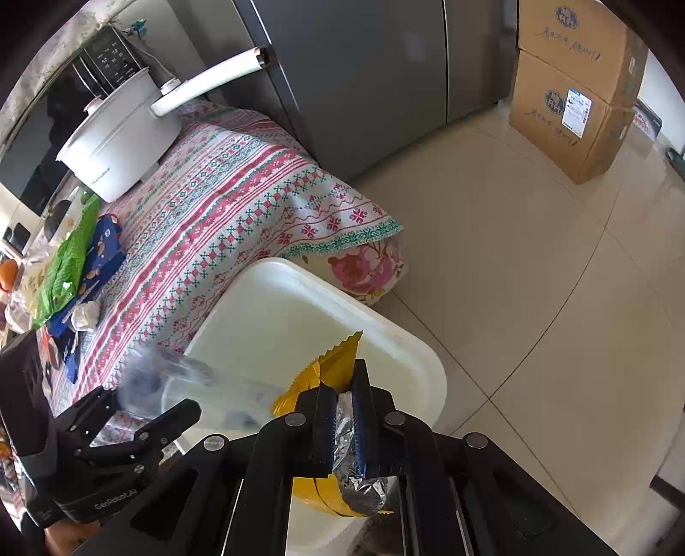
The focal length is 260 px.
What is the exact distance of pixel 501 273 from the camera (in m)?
0.457

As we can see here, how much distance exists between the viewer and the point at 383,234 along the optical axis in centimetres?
27.9

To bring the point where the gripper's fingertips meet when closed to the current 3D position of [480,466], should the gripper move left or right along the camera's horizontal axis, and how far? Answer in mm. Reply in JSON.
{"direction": "right", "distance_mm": 36}

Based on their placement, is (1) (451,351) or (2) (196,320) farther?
(1) (451,351)

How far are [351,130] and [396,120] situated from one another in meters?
0.127

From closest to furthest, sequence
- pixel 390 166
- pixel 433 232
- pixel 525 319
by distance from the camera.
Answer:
pixel 525 319 < pixel 433 232 < pixel 390 166

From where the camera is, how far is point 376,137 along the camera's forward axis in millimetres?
493

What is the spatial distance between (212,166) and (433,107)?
555 mm

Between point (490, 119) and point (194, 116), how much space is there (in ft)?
2.912

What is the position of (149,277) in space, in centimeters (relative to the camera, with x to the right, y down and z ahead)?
(-20.5, -2.4, 22.1)

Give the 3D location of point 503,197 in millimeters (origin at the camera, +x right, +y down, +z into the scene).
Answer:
(381, -249, 514)

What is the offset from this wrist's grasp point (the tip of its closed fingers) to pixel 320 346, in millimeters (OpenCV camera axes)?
(-27, 13, 153)

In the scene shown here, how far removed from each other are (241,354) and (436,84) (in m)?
0.695

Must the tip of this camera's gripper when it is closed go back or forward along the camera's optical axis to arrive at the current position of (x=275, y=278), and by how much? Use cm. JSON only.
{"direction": "forward", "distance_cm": 13.2}

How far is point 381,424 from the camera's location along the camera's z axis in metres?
0.078

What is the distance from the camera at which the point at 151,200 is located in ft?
0.942

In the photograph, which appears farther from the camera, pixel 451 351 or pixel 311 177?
pixel 451 351

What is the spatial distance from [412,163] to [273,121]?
1.170 ft

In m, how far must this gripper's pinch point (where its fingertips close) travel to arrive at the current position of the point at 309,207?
0.171

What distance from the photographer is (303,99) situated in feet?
1.115

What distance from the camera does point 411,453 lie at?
2.42 inches

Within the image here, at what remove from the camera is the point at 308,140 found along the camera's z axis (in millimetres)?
427

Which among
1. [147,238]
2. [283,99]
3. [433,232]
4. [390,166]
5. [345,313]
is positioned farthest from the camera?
[390,166]

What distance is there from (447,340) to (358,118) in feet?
1.493

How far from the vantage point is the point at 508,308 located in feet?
1.420

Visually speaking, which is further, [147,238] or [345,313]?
[147,238]

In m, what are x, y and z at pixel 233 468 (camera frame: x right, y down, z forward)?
(-0.033, 0.050, 0.062)
